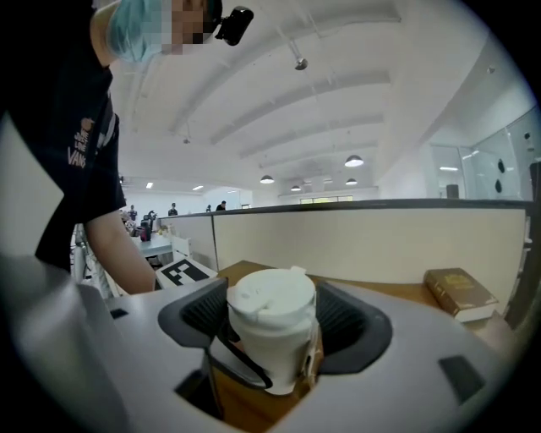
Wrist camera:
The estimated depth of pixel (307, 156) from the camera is four hundred sixty-seven centimetres.
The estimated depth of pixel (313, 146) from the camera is four hundred twenty-three centimetres.
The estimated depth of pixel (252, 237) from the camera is sixty-four centimetres.
